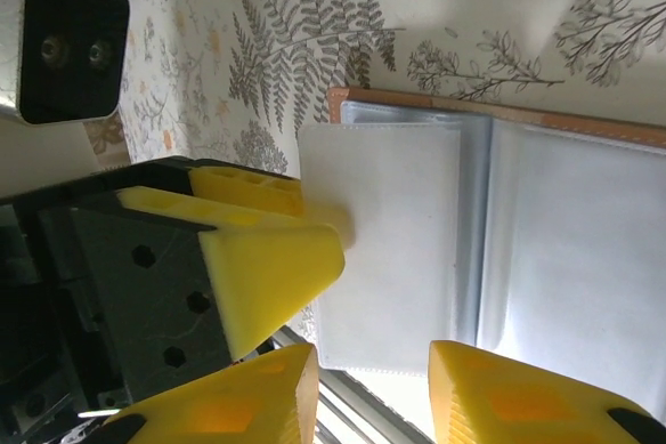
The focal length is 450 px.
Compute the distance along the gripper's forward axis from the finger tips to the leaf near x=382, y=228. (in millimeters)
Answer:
66 mm
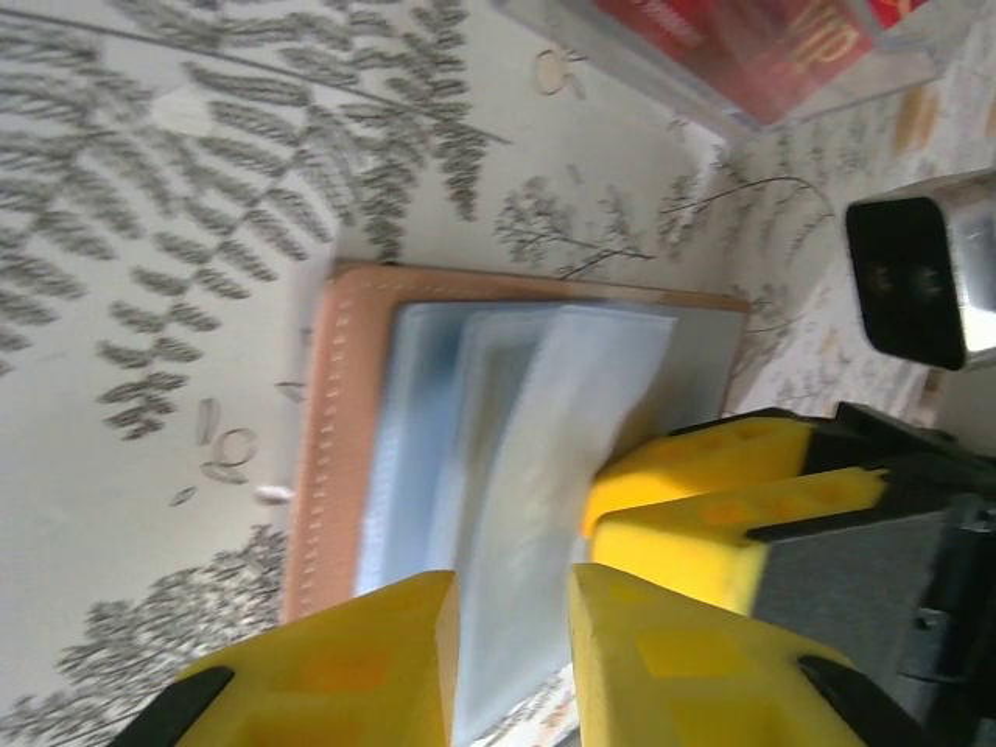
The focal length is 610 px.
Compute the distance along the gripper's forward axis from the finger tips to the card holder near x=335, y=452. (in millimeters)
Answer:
18 mm
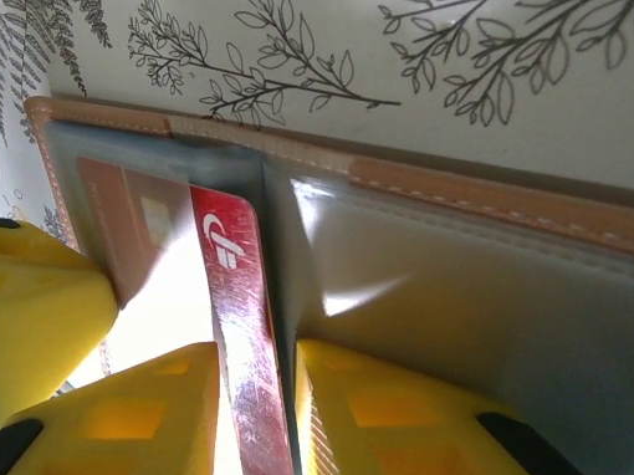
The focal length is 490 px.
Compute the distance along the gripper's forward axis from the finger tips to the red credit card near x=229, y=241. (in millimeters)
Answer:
7 mm
